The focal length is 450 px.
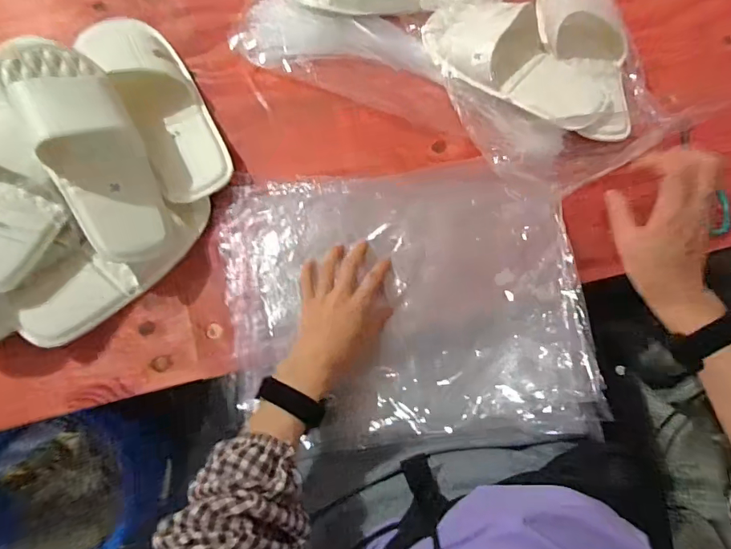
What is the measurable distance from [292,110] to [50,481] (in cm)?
71.9

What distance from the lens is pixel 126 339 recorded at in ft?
1.721

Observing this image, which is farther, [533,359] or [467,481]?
[533,359]

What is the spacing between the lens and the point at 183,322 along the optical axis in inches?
20.92

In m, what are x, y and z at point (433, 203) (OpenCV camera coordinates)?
(0.083, -0.083, 0.531)

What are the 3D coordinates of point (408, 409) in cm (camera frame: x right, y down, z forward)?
(4.7, 14.3, 46.7)

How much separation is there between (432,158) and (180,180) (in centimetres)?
29.7

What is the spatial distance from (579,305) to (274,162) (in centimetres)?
38.8

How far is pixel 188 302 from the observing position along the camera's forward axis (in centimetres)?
53.7

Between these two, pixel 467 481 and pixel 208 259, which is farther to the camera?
pixel 208 259

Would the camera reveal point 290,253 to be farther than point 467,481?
Yes

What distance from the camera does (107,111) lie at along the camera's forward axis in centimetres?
49.9

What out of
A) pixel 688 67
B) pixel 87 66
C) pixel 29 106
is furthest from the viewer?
pixel 688 67

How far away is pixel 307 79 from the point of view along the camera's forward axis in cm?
57.4

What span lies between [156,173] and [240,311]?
177 millimetres

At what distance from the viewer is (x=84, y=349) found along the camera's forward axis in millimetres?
528

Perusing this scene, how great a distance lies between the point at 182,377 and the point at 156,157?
0.806 feet

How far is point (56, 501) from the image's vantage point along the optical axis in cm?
76.9

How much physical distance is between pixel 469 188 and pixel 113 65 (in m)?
0.414

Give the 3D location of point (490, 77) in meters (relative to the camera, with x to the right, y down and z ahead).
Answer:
(0.146, -0.226, 0.518)

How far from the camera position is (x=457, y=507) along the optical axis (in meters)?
0.380

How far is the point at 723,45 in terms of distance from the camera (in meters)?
0.564

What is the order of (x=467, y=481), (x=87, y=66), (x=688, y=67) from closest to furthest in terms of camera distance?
(x=467, y=481)
(x=87, y=66)
(x=688, y=67)
